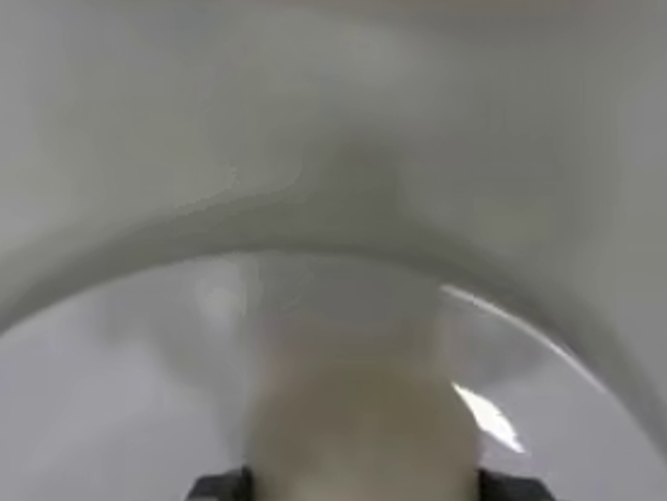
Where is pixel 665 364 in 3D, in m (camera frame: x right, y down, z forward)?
(0.126, 0.043, 0.297)

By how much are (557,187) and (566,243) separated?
2.1 centimetres

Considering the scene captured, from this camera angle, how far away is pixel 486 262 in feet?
0.939

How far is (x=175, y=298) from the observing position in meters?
0.236

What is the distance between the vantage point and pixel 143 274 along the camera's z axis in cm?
23.1

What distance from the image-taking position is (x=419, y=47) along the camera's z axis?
29.0 cm

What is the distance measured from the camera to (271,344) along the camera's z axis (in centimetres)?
24.8

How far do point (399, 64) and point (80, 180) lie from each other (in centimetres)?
11.8

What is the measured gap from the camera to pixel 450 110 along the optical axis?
289 millimetres

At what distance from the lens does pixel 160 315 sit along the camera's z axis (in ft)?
0.773

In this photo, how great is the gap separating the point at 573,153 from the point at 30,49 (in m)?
0.194

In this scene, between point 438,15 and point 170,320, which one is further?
point 438,15

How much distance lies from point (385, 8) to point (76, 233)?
0.134m

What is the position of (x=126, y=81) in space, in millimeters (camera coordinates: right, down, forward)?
(-69, -56, 266)

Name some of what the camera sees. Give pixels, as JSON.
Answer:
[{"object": "bun", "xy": [363, 446]}]

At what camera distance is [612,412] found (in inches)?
10.70

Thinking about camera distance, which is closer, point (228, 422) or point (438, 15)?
point (228, 422)
